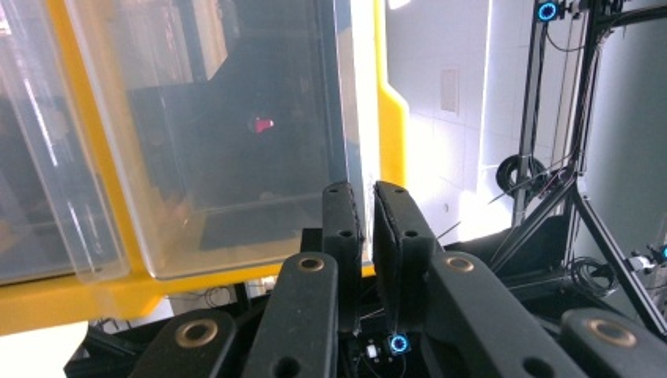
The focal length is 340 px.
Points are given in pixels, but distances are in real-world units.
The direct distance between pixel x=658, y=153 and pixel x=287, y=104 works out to 252 cm.
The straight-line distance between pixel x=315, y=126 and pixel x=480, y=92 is 201 cm.
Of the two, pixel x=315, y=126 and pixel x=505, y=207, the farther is pixel x=505, y=207.
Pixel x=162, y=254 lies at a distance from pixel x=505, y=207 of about 178 cm.
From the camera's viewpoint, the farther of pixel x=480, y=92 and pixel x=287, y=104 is pixel x=480, y=92.
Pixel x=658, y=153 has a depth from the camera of 188 cm.
